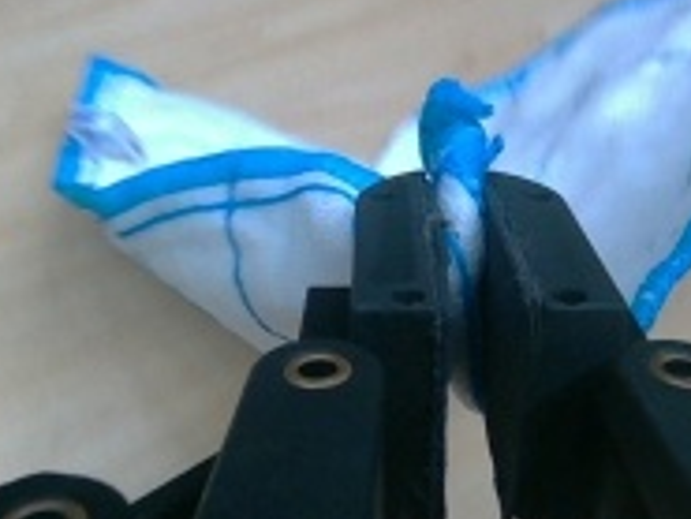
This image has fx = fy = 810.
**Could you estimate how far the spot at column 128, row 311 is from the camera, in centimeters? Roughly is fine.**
26 cm.

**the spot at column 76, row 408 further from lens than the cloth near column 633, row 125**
Yes.

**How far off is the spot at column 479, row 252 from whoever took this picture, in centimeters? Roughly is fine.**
10 cm.

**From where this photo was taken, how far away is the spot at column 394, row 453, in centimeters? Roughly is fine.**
8 cm.

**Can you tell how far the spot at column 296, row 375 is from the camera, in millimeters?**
72 mm.

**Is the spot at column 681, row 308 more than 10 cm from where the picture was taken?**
Yes.

